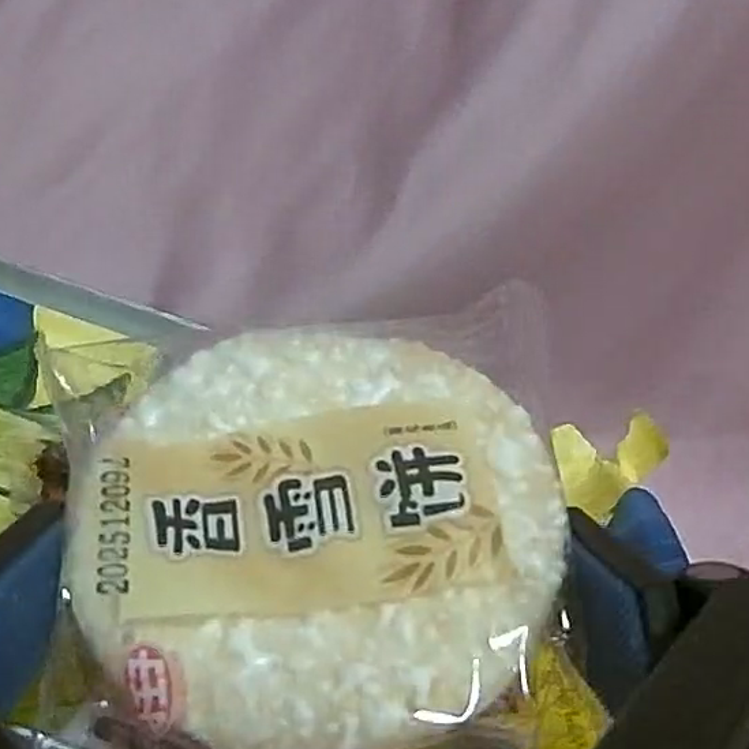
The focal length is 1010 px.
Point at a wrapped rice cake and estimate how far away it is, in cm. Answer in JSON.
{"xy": [321, 550], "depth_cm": 11.7}
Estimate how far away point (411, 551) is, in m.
0.116
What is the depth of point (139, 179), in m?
0.417
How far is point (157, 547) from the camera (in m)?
0.118
